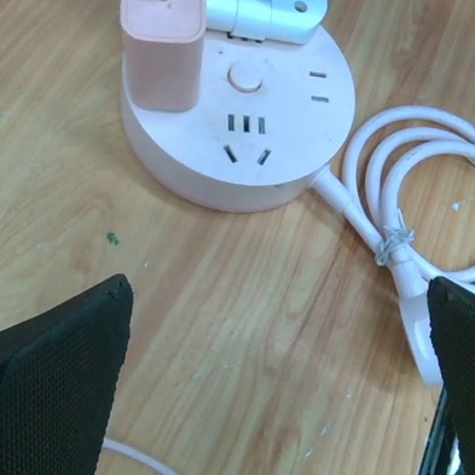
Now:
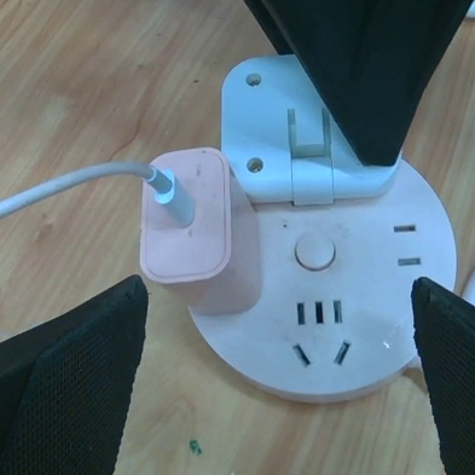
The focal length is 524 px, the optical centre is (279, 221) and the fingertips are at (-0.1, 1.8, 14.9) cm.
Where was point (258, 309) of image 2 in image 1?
[193, 113]
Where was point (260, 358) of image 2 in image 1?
[194, 149]
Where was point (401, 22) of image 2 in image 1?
out of view
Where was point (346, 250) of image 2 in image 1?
[271, 81]
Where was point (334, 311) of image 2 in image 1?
[258, 125]
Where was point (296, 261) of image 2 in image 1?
[229, 82]
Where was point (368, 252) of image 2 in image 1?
[288, 85]
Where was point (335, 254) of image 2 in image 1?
[262, 81]
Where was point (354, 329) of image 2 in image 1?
[275, 141]
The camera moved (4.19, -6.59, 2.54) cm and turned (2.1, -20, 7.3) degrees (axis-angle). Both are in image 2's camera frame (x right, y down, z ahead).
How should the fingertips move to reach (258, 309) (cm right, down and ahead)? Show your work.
Same point in image 1: (193, 113)
Lens distortion: small
Corrected for the turn = (193, 113) rotated by (-2.1, 20, -7.3) degrees = (365, 133)
Shift in y = 133 - 309 = -176 px
Pixels from centre = 133 - 221 = -88 px
Depth = (focal length · move down - pixels from centre · move ahead) / shift = (524 · (-6.59) - (-88) · 2.54) / (-176) = (-3453.16 - (-223.52)) / (-176) = -3229.64 / (-176) = 18.4 cm
Right of the camera = (x - centre x) · depth / focal length = (258 - 279) · 18.4 / 524 = -0.7 cm
Down from the camera = (y - centre y) · depth / focal length = (309 - 221) · 18.4 / 524 = 3.1 cm
Offset = (right, down, depth) - fingertips = (-0.7, 3.1, 18.4) - (-0.1, 1.8, 14.9) = (-0.6, 1.3, 3.5) cm
If I closed now, would that point be between the fingertips? no
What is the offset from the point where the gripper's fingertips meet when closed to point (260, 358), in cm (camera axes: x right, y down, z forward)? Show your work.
Same point in image 1: (194, 149)
Lens distortion: small
Corrected for the turn = (194, 149) rotated by (-2.1, 20, -7.3) degrees = (371, 168)
Shift in y = 168 - 358 = -190 px
Pixels from centre = 168 - 221 = -53 px
Depth = (focal length · move down - pixels from centre · move ahead) / shift = (524 · (-6.59) - (-53) · 2.54) / (-190) = (-3453.16 - (-134.62)) / (-190) = -3318.54 / (-190) = 17.5 cm
Right of the camera = (x - centre x) · depth / focal length = (260 - 279) · 17.5 / 524 = -0.6 cm
Down from the camera = (y - centre y) · depth / focal length = (358 - 221) · 17.5 / 524 = 4.6 cm
Offset = (right, down, depth) - fingertips = (-0.6, 4.6, 17.5) - (-0.1, 1.8, 14.9) = (-0.5, 2.8, 2.6) cm
If I closed now, would that point be between the fingertips? no
